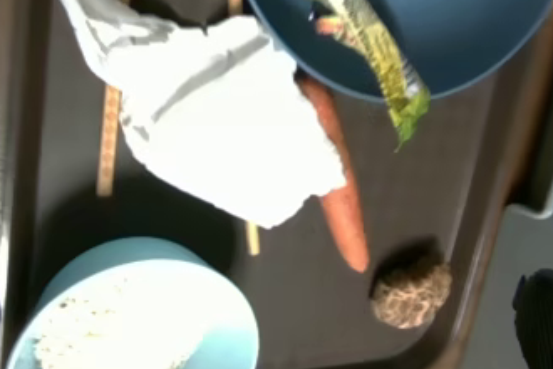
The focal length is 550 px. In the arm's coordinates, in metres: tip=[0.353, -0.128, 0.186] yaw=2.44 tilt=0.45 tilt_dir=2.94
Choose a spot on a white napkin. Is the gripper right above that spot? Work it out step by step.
White napkin: pixel (225, 133)
Where the gripper would land: (106, 87)
Error right in the image ~ 0.055 m
Error up in the image ~ -0.023 m
Image right, in the arm's axes = (cos(yaw), sin(yaw)) = (cos(2.44), sin(2.44)) = (-0.764, 0.645)
Image up, in the arm's axes = (-sin(yaw), cos(yaw)) = (-0.645, -0.764)
Move = error right * image right + error up * image up = 0.055 * (-0.764, 0.645) + (-0.023) * (-0.645, -0.764) = (-0.027, 0.053) m
Target = tip + move = (0.353, -0.128) + (-0.027, 0.053) = (0.326, -0.075) m
Distance to move = sqrt((-0.027)**2 + 0.053**2) = 0.059 m
Lined up (within 0.02 m)? 0.059 >= 0.02, so no
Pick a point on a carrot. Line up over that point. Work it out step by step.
Carrot: pixel (341, 203)
Where the gripper would land: (106, 87)
Error right in the image ~ 0.123 m
Error up in the image ~ -0.071 m
Image right, in the arm's axes = (cos(yaw), sin(yaw)) = (cos(2.44), sin(2.44)) = (-0.764, 0.645)
Image up, in the arm's axes = (-sin(yaw), cos(yaw)) = (-0.645, -0.764)
Move = error right * image right + error up * image up = 0.123 * (-0.764, 0.645) + (-0.071) * (-0.645, -0.764) = (-0.048, 0.134) m
Target = tip + move = (0.353, -0.128) + (-0.048, 0.134) = (0.305, 0.006) m
Distance to move = sqrt((-0.048)**2 + 0.134**2) = 0.142 m
Lined up already (within 0.02 m)? 0.142 >= 0.02, so no
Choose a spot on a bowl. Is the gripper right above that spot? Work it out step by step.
Bowl: pixel (232, 321)
Where the gripper would land: (106, 87)
Error right in the image ~ 0.055 m
Error up in the image ~ -0.126 m
Image right, in the arm's axes = (cos(yaw), sin(yaw)) = (cos(2.44), sin(2.44)) = (-0.764, 0.645)
Image up, in the arm's axes = (-sin(yaw), cos(yaw)) = (-0.645, -0.764)
Move = error right * image right + error up * image up = 0.055 * (-0.764, 0.645) + (-0.126) * (-0.645, -0.764) = (0.039, 0.132) m
Target = tip + move = (0.353, -0.128) + (0.039, 0.132) = (0.392, 0.004) m
Distance to move = sqrt(0.039**2 + 0.132**2) = 0.138 m
Lined up (within 0.02 m)? 0.138 >= 0.02, so no
